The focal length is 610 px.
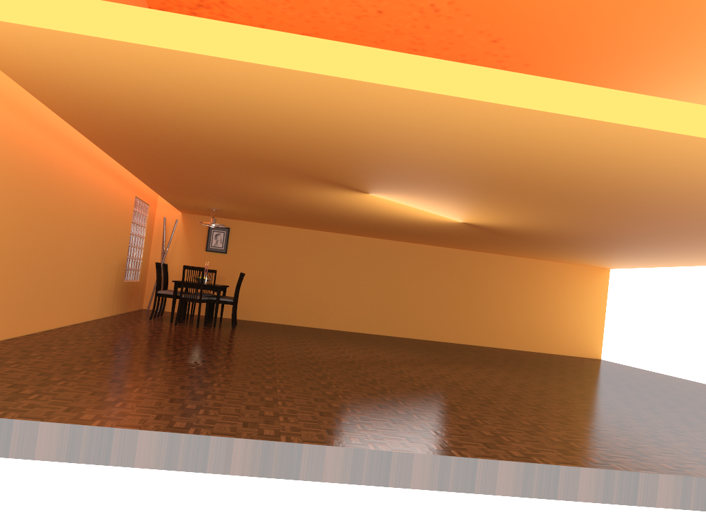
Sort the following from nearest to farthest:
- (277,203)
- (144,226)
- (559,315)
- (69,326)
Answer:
(69,326)
(277,203)
(144,226)
(559,315)

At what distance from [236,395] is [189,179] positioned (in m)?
3.53

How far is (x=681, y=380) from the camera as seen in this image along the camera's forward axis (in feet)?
29.1

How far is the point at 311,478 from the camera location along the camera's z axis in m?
2.81

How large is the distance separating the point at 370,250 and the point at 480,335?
256 centimetres

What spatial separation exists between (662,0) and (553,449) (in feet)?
17.9

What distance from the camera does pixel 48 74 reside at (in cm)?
340

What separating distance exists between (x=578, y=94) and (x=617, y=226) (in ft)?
12.2

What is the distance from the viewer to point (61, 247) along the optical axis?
19.7 ft

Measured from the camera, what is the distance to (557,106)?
303 centimetres

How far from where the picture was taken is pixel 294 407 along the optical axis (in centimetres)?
361

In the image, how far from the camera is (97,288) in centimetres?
747

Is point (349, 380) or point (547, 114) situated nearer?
point (547, 114)

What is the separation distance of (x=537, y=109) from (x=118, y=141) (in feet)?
11.5

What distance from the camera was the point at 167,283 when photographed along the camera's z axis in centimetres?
933

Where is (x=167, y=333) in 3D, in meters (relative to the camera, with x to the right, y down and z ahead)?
(-2.10, 0.77, 6.90)

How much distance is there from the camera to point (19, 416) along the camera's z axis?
2.70 m

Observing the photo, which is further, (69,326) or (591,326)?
(591,326)

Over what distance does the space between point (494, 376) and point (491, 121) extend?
3854mm

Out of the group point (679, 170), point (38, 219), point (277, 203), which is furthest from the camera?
point (277, 203)

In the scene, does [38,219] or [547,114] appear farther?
[38,219]

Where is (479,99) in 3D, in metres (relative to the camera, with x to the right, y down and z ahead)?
(0.62, -0.81, 2.97)

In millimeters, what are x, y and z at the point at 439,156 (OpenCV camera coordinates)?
(599, -747, 4233)
